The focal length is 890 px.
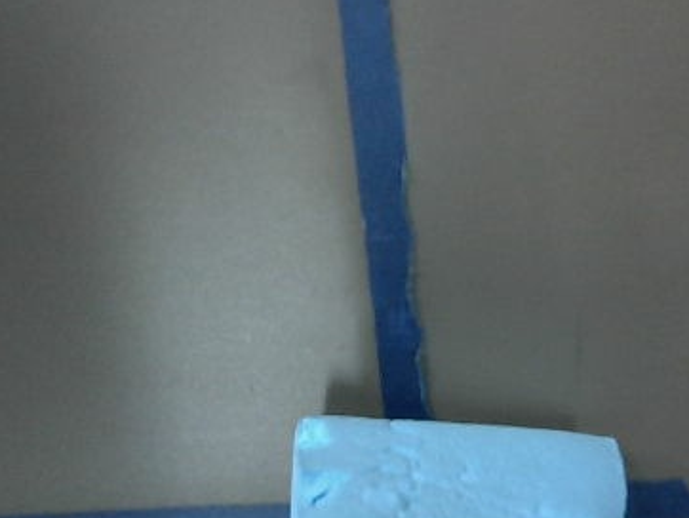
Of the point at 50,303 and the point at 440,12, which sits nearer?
the point at 440,12

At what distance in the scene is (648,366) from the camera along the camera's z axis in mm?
170

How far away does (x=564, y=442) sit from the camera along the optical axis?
0.521ft

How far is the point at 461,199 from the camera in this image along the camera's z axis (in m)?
0.167

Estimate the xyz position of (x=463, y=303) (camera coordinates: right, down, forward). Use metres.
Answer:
(0.023, 0.009, 0.172)

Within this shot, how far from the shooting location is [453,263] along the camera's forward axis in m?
0.170

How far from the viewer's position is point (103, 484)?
0.194 metres

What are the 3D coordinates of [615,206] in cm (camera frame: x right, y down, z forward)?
(5.1, -1.0, 16.3)

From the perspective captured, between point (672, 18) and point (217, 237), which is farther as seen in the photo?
point (217, 237)

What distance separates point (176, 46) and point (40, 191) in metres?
0.040

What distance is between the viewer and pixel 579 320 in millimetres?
169

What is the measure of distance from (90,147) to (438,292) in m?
0.073

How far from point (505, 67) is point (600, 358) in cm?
5.9

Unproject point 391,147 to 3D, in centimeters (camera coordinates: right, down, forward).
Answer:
(0.9, -2.1, 16.7)

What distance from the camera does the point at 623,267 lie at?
0.166 metres

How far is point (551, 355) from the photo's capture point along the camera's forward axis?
172mm

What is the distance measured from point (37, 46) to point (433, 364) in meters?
0.098

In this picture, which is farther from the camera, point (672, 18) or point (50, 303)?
point (50, 303)

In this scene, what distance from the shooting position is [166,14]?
0.547 ft

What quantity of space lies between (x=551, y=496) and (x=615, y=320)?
0.040 meters

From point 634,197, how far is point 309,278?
0.064m
